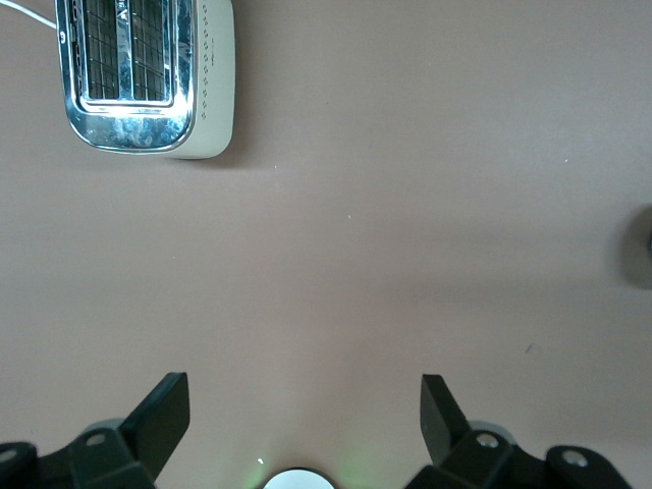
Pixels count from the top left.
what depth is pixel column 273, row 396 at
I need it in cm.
That's 69.0 cm.
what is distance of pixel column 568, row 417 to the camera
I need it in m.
Roughly 0.672 m from the viewpoint.
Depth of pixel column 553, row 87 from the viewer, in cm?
Somewhere near 57.9 cm.
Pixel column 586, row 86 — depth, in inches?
About 22.7 in.
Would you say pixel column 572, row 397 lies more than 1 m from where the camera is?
no
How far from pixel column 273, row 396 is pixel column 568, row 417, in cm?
51.1 cm or so.
